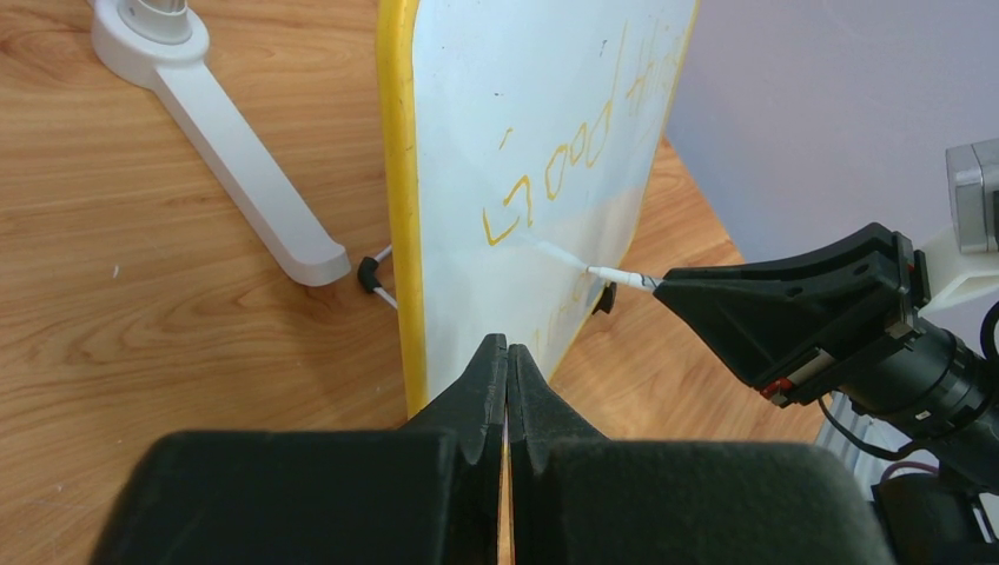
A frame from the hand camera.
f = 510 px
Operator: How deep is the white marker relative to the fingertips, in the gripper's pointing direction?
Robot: 5.4 inches along the approach axis.
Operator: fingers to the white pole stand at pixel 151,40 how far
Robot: Around 11.7 inches to the white pole stand at pixel 151,40.
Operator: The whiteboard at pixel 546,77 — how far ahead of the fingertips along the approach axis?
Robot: 3.0 inches more.
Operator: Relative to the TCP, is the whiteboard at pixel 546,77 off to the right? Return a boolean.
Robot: True
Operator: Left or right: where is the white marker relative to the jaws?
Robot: I'd say right.
